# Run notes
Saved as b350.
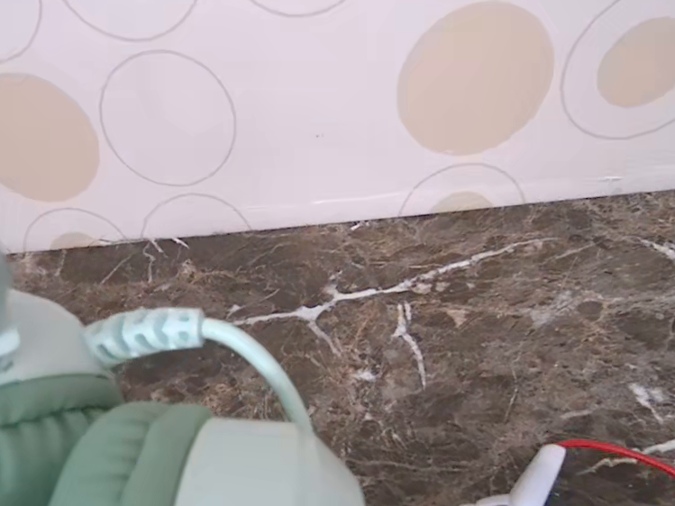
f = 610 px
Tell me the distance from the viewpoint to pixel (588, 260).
The distance between the lens and pixel (588, 260) is 18.4 in.
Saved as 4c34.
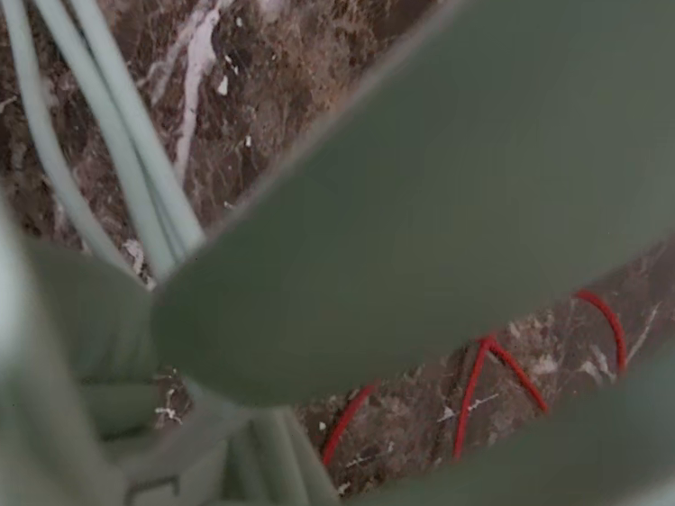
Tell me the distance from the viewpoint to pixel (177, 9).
The depth of pixel (177, 9) is 8.1 in.
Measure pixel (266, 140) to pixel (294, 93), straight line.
Pixel (294, 93) lies at a distance from pixel (266, 140) of about 0.8 in.
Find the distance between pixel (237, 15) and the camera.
The z-distance from the camera to pixel (237, 15) is 8.5 in.
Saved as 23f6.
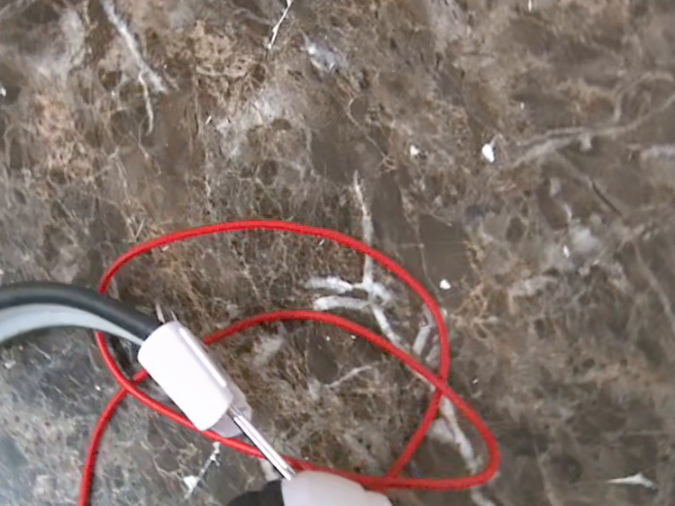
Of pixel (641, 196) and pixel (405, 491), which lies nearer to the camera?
Comparing how far pixel (641, 196) and pixel (405, 491) are from the camera, the nearer is pixel (405, 491).
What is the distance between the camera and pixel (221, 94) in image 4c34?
The distance from the camera to pixel (221, 94) in image 4c34 is 8.5 in.
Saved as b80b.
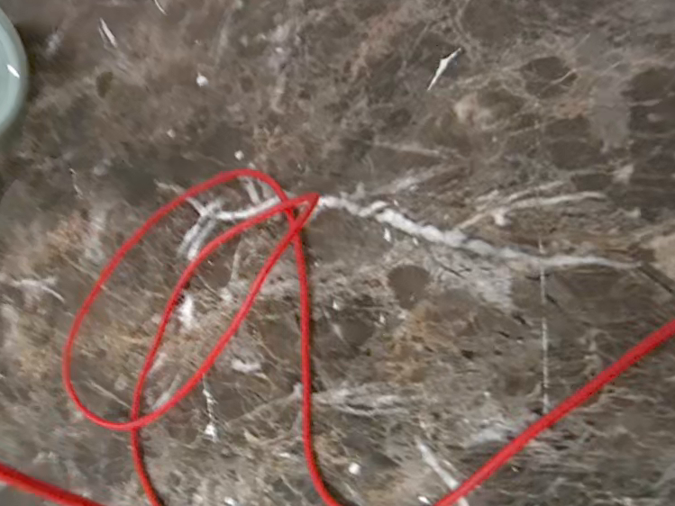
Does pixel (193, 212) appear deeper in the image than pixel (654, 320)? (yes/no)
yes
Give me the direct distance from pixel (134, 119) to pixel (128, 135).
The real-world distance between pixel (134, 119) and pixel (128, 135) is approximately 0.4 in.
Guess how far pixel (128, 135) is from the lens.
From the lens, pixel (128, 135) is about 13.9 in away.
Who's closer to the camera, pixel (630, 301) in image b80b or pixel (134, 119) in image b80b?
Between pixel (630, 301) in image b80b and pixel (134, 119) in image b80b, the one closer to the camera is pixel (630, 301) in image b80b.
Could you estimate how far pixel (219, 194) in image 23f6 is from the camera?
Pixel (219, 194) in image 23f6 is at a depth of 10.1 in.
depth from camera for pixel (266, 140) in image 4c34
Measured from the camera, pixel (266, 140) in image 4c34 is 8.8 in away.
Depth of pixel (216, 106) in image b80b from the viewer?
The range from the camera to pixel (216, 106) in image b80b is 12.7 in.
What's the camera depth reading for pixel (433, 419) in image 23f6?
The camera's distance to pixel (433, 419) in image 23f6 comes out to 9.6 in.
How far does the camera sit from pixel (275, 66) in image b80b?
Judging by eye, pixel (275, 66) in image b80b is 12.2 in from the camera.
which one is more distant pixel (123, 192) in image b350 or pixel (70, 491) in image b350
Of the two, pixel (123, 192) in image b350 and pixel (70, 491) in image b350, the farther is pixel (123, 192) in image b350.
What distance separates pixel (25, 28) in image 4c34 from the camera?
Along the camera's viewing axis, pixel (25, 28) in image 4c34 is 7.1 in out.
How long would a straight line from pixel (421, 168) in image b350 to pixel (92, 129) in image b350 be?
The estimated distance from pixel (92, 129) in image b350 to pixel (421, 168) in image b350 is 10.2 in.
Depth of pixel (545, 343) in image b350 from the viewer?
The depth of pixel (545, 343) in image b350 is 16.4 in.
